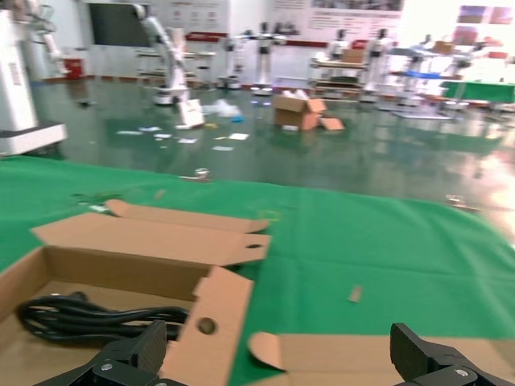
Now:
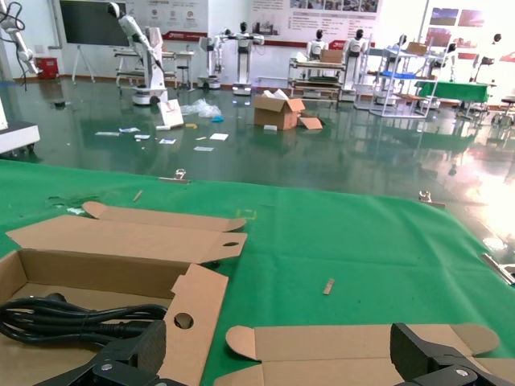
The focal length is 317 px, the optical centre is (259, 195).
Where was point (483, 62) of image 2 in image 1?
[512, 61]
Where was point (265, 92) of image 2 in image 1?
[285, 93]
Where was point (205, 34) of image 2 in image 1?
[226, 34]
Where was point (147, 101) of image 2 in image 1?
[168, 101]
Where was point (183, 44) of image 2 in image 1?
[204, 45]
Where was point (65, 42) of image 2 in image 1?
[91, 43]
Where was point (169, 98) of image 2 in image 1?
[189, 98]
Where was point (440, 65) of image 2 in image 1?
[467, 65]
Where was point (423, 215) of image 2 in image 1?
[454, 220]
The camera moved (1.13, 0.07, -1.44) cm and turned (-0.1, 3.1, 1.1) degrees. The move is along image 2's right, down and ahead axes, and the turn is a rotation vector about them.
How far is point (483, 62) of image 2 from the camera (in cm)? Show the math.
In image 1: (512, 61)
Lens distortion: small
Without the rotation = (512, 61) rotated by (0.1, -3.1, -1.1) degrees = (483, 61)
Shift in y = 61 - 62 = -1 px, too small to triangulate
Depth by eye ≈ 488.6 cm
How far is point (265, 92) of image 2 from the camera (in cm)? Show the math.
In image 1: (285, 93)
Lens distortion: small
Without the rotation = (285, 93) rotated by (0.1, -3.1, -1.1) degrees = (266, 92)
Shift in x = 266 - 265 = 1 px, too small to triangulate
Depth by eye ≈ 423.4 cm
